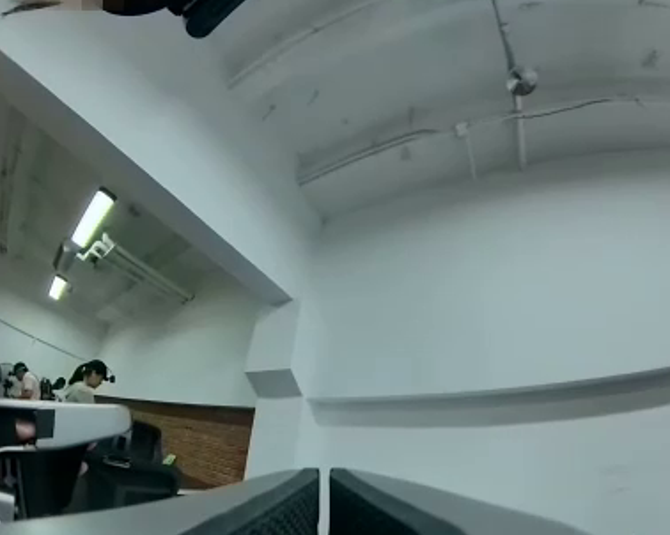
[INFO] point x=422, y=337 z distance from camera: 1.41 m.
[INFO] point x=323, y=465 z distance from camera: 1.33 m.
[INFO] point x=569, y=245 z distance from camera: 1.31 m.
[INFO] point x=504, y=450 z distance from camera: 0.97 m.
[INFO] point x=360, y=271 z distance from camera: 1.96 m.
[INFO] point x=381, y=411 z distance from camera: 1.39 m.
